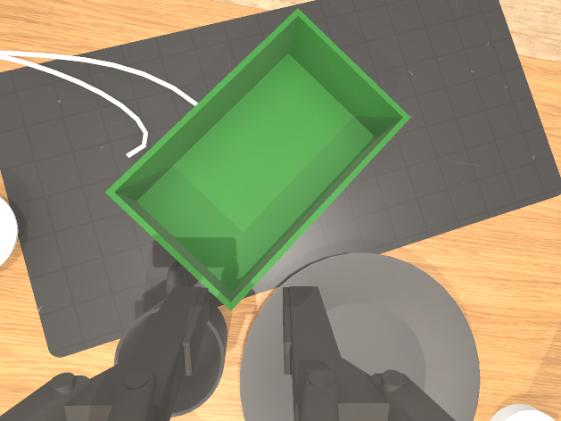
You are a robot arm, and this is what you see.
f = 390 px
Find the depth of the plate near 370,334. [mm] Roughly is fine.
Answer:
429 millimeters
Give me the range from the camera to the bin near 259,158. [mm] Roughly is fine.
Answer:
435 millimeters
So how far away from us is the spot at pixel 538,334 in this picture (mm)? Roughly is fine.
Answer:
455 millimeters
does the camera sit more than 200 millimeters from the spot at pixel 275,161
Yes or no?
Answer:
Yes
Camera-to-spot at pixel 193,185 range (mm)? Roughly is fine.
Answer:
424 millimeters
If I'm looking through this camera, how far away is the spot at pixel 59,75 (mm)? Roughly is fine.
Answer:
418 millimeters
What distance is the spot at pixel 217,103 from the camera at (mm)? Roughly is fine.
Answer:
384 millimeters
